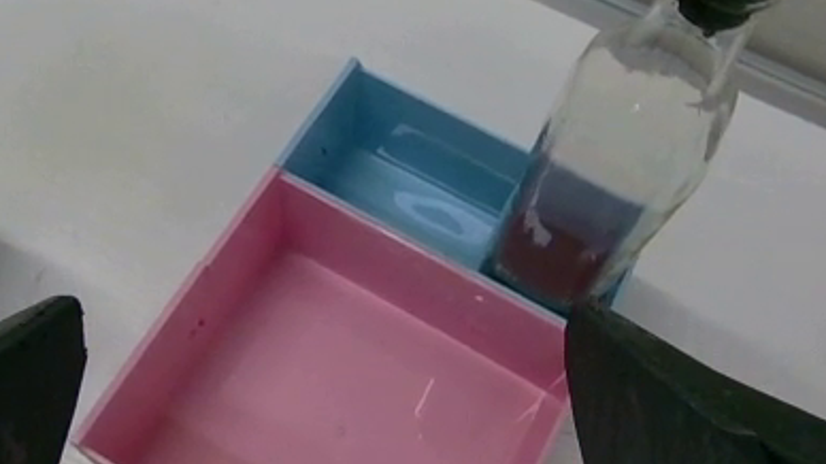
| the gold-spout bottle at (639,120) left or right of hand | right |
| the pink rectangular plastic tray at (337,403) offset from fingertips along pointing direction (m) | 0.112 |
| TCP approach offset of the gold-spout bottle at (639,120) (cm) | 10.9 |
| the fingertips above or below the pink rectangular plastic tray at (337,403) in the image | above |
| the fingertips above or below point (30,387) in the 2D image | above |
